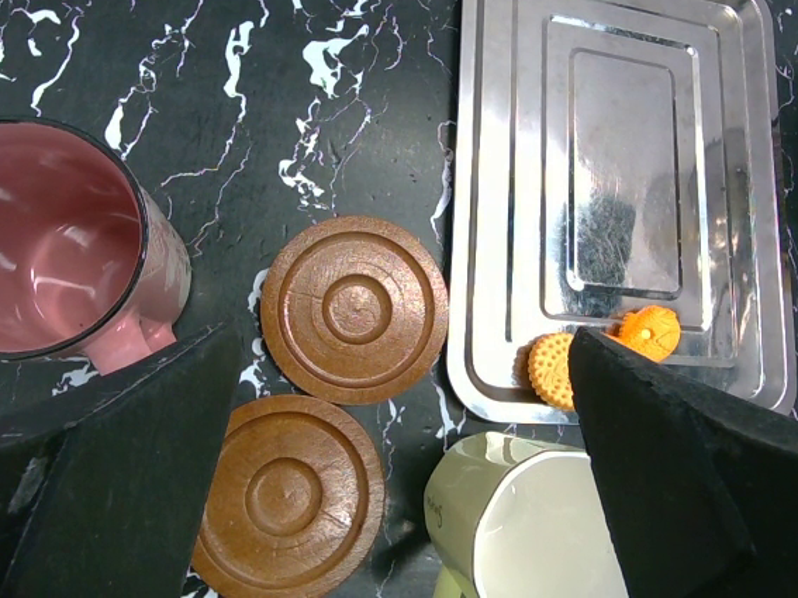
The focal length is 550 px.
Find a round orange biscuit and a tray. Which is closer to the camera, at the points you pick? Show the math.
Round orange biscuit: pixel (549, 358), depth ≈ 33.5 cm
Tray: pixel (618, 137), depth ≈ 39.3 cm
Depths: 33.5 < 39.3
Closer to the camera: round orange biscuit
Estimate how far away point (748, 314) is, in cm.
39.4
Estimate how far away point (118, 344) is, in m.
0.197
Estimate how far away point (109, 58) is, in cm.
31.9
